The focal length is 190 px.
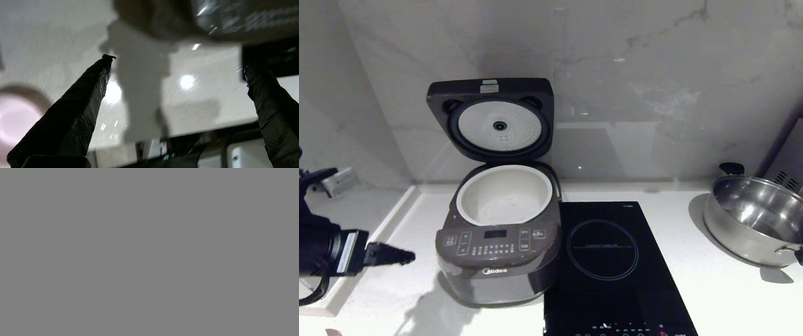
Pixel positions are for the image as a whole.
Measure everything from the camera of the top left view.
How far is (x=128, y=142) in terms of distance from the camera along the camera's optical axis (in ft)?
1.26

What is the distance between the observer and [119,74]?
34.9 cm

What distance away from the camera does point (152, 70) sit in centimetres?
35.8

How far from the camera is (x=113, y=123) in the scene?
36.8cm

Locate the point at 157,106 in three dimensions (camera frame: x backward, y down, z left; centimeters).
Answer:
(-37.6, 4.4, -1.6)

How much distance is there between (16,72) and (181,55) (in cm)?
28.6

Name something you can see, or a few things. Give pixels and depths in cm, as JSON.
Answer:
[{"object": "pink bowl", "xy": [3, 123], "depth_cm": 32.4}]

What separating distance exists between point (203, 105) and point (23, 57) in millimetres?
343

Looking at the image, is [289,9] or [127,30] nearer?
[289,9]

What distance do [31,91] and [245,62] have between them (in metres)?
0.41

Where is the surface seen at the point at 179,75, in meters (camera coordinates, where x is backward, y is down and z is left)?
(-0.370, -0.017, -0.060)

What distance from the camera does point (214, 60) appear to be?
0.38 meters

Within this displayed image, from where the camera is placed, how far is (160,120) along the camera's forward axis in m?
0.39

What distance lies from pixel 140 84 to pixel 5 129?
9.37 inches

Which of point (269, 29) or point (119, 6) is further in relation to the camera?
point (119, 6)

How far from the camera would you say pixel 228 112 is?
16.06 inches

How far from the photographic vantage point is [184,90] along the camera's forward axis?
38.0 cm
